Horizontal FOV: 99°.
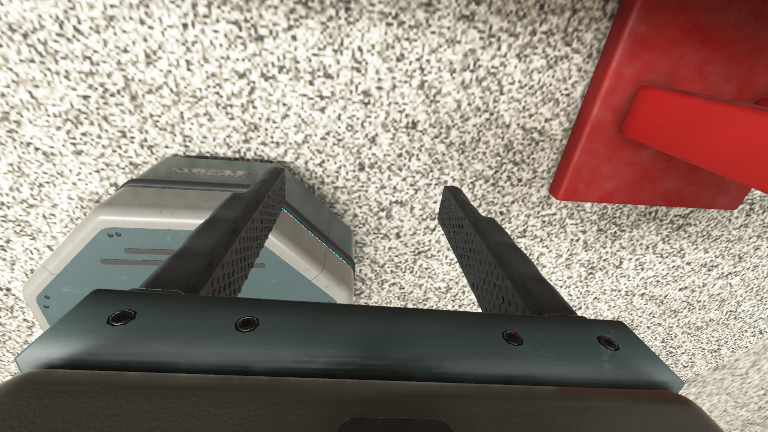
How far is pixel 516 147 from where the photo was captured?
0.759 metres

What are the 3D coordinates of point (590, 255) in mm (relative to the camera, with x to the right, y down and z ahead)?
(590, 113, 943)

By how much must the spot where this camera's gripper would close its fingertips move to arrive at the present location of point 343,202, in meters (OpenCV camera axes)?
(-0.085, -0.019, 0.585)

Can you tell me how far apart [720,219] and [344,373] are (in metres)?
1.273

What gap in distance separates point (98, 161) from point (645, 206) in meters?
1.309

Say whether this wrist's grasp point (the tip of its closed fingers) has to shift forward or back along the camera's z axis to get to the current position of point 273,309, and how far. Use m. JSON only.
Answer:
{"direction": "back", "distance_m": 0.134}

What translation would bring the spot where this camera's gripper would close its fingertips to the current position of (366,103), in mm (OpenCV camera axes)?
(-24, -219, 475)

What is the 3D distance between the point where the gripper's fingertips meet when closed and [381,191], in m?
0.580

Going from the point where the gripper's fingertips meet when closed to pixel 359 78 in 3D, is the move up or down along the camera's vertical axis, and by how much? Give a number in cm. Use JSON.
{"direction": "up", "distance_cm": 26.0}

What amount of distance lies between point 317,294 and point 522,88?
0.588 meters

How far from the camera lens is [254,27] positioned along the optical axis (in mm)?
599

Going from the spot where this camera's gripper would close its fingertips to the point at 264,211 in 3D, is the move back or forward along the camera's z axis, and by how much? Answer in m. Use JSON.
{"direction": "back", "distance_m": 0.054}

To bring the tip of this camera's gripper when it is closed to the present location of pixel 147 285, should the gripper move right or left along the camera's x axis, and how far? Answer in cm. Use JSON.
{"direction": "left", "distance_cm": 5.3}

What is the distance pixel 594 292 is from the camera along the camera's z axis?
3.350 feet

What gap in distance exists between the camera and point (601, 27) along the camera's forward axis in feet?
2.125

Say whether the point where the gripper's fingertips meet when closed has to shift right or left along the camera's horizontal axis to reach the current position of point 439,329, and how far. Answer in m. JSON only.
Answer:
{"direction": "right", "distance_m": 0.025}

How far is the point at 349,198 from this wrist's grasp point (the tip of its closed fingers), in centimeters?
58.6

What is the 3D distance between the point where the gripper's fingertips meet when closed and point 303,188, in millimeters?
531

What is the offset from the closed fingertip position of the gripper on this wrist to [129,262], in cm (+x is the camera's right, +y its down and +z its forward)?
(-39.0, 8.7, 31.3)

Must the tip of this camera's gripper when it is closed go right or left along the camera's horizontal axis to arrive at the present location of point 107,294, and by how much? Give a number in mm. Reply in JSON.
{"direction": "left", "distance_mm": 47}
